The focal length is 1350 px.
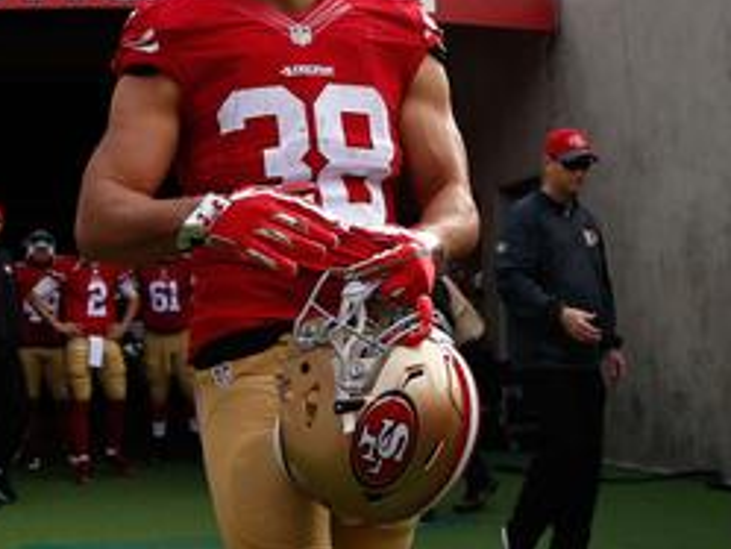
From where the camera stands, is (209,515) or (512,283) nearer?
(512,283)

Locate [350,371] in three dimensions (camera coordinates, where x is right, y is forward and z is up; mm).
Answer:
(-25, 2201, -158)

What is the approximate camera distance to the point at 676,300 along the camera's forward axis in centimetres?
1071

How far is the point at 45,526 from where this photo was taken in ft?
26.7

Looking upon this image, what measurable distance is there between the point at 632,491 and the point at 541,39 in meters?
4.77

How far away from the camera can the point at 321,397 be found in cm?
222

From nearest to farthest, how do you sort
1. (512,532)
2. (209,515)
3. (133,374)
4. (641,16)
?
(512,532) → (209,515) → (641,16) → (133,374)

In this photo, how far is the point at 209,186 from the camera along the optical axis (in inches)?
107

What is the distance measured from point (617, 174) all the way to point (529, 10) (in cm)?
179

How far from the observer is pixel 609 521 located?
8.22 meters

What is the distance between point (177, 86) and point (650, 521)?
20.2ft

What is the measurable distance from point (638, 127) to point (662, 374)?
6.56ft

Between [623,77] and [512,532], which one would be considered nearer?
[512,532]

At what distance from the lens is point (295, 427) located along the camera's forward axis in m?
2.25

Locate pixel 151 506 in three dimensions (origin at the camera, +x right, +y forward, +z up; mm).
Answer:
(-1454, 9057, -1572)

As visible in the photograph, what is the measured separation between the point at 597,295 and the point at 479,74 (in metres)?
7.64

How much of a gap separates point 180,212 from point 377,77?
0.58 m

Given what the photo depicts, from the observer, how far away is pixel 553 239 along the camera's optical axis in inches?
256

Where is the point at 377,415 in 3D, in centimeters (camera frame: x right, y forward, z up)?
(2, 216, -22)

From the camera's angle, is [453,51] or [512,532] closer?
[512,532]

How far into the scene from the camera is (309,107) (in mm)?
2668

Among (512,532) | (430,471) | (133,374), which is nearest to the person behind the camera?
(430,471)

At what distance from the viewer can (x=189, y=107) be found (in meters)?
2.71
